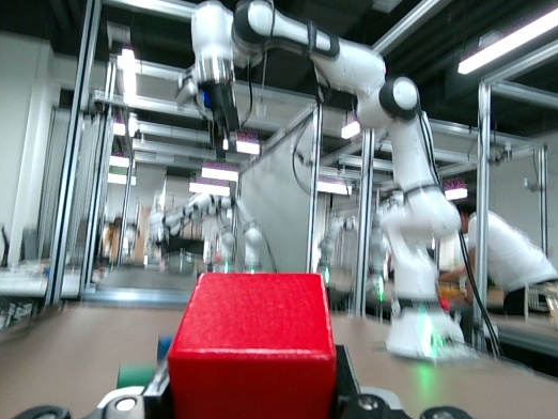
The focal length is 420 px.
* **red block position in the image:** (253, 360)
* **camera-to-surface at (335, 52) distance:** 108.6 cm.
